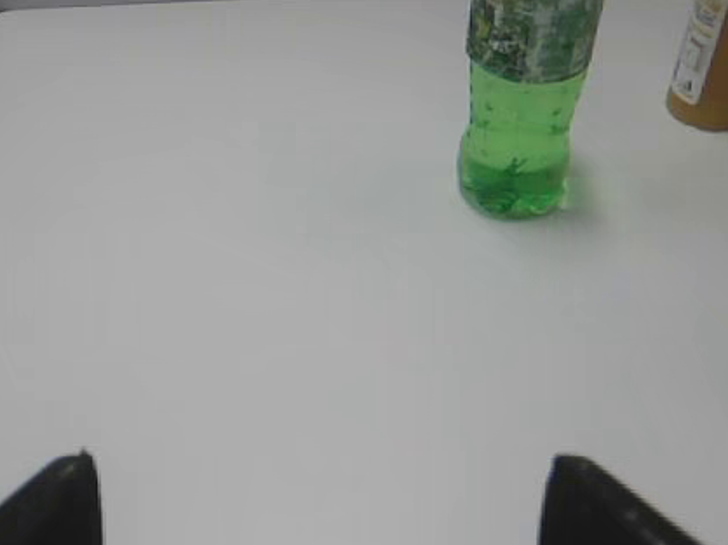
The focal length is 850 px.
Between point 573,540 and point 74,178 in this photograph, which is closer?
point 573,540

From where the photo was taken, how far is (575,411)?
42.9 centimetres

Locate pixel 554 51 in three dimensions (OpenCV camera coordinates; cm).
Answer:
(8.9, -10.4, 41.6)

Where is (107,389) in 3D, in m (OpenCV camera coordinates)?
(-0.130, 0.059, 0.425)

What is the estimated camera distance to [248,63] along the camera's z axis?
0.636 m

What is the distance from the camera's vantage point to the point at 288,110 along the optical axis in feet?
1.956

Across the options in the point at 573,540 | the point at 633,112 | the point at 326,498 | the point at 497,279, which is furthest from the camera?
the point at 633,112

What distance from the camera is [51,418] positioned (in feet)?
1.348

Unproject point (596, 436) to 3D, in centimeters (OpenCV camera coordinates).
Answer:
(11.1, 7.9, 41.9)

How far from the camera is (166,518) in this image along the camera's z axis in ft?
1.237

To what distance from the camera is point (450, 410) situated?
42.5 cm

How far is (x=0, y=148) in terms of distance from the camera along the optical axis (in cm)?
55.6

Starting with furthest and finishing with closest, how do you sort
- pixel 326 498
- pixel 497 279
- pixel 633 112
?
pixel 633 112, pixel 497 279, pixel 326 498

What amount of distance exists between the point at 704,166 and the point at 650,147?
3.5cm

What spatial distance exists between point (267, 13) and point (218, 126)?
15.3 centimetres

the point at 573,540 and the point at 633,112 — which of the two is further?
the point at 633,112

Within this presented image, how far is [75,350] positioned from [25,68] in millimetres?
281

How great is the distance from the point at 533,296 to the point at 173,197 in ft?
0.742

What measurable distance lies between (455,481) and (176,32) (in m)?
0.431

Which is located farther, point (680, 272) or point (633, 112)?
point (633, 112)

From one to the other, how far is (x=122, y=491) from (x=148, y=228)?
17.8 cm

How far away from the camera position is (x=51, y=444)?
40.1 centimetres

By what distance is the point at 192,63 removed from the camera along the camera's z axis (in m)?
0.634
